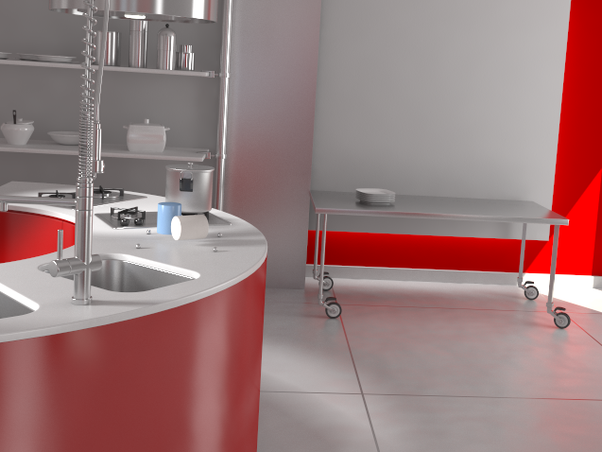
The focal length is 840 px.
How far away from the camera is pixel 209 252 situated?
2.73 metres

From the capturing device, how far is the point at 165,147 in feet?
18.0

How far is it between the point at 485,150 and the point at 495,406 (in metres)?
2.28

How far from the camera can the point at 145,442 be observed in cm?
218

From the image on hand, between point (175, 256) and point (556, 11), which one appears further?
point (556, 11)

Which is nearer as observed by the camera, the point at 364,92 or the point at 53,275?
the point at 53,275

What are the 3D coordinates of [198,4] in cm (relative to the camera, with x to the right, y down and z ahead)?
(-39, -84, 314)

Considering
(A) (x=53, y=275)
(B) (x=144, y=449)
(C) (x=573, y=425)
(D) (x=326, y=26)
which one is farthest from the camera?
(D) (x=326, y=26)

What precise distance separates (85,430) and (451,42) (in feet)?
13.8

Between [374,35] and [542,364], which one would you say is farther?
[374,35]

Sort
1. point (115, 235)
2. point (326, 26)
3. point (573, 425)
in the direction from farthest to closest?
point (326, 26)
point (573, 425)
point (115, 235)

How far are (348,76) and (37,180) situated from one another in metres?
2.17

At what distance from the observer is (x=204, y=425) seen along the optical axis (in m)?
2.38

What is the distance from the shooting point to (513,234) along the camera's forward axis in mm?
5816

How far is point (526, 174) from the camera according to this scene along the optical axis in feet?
18.8

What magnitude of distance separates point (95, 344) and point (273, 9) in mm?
3792

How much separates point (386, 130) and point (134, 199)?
7.96ft

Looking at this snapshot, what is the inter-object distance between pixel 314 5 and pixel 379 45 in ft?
1.69

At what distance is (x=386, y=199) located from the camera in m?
5.21

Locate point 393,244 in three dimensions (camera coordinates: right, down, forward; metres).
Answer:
(0.68, 0.13, 6.10)

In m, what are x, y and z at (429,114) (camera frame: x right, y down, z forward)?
(0.88, -0.76, 5.64)

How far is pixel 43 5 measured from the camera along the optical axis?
541 cm

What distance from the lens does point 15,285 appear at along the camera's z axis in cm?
225
